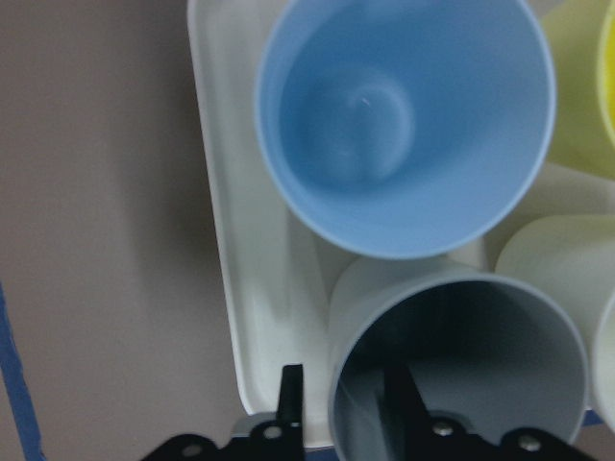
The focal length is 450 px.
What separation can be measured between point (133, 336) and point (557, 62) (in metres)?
0.195

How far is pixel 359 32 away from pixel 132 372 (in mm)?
174

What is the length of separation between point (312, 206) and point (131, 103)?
98mm

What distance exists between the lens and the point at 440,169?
0.153 metres

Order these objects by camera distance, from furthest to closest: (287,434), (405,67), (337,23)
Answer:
(405,67)
(337,23)
(287,434)

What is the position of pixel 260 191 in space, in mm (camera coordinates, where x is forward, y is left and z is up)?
(194, 21, 18)

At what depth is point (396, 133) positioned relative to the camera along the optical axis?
0.618 feet

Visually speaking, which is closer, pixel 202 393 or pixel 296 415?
pixel 296 415

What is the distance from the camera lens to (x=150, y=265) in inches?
7.75

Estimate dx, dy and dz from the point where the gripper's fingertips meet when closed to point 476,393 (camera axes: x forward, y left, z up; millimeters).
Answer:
(10, -51, -4)

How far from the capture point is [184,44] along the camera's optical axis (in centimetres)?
18.2

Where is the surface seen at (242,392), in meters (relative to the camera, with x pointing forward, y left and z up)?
(0.207, 0.031, -0.075)

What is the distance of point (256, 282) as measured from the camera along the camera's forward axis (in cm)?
20.1

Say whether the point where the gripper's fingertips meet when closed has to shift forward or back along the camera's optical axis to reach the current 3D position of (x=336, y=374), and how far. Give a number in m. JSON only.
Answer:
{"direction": "back", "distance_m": 0.031}

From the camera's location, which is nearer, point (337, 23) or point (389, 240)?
point (389, 240)

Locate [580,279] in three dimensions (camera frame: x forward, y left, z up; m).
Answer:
(0.139, -0.085, -0.015)

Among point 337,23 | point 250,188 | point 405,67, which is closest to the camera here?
point 337,23

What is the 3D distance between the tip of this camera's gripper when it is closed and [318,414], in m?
0.062

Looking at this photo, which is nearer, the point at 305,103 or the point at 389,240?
the point at 389,240

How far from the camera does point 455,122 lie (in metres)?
0.152

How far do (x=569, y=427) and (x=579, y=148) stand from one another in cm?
8.5

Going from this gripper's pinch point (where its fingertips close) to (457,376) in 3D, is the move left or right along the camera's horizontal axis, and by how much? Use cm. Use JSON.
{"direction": "right", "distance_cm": 4.8}

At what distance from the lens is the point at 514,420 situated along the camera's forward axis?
151 millimetres

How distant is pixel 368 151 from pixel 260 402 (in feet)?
0.412

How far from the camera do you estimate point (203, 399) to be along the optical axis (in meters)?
0.210

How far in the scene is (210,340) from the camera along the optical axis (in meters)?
0.205

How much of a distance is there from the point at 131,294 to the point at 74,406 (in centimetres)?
6.1
